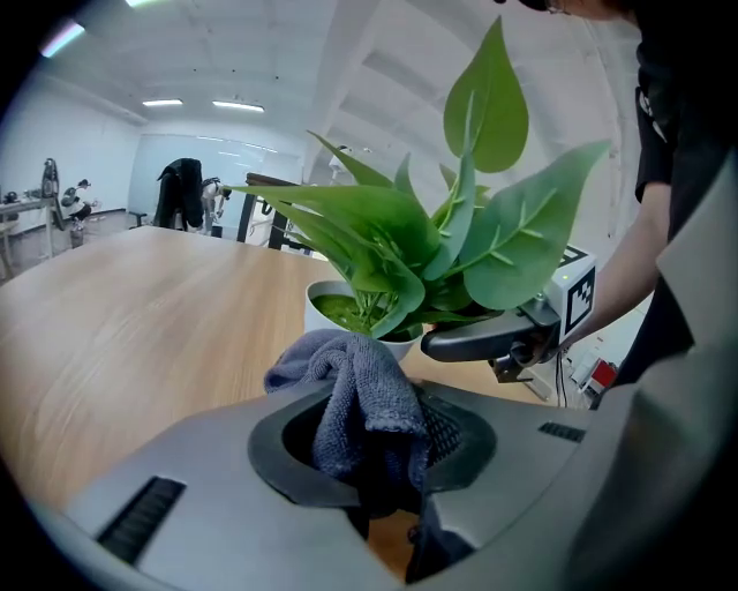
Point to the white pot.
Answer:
(388,335)

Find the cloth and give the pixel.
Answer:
(356,399)

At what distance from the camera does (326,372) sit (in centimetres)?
9.9

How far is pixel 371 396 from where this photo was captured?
0.071m

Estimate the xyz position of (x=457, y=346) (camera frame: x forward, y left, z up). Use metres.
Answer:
(0.124, -0.069, -0.040)

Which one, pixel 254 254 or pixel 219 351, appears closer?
pixel 219 351

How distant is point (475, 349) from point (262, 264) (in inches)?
20.54

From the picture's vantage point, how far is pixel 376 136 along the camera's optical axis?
3.450 meters

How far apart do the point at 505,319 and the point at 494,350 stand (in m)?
0.030

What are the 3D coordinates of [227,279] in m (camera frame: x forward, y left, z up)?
(0.307, 0.294, 0.032)

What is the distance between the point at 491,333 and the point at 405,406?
0.099 meters

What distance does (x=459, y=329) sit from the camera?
131mm

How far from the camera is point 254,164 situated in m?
3.371

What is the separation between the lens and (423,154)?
3578 mm

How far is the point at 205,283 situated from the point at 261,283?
0.115 meters

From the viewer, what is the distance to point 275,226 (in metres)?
0.664

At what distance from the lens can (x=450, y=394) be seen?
8.0 cm
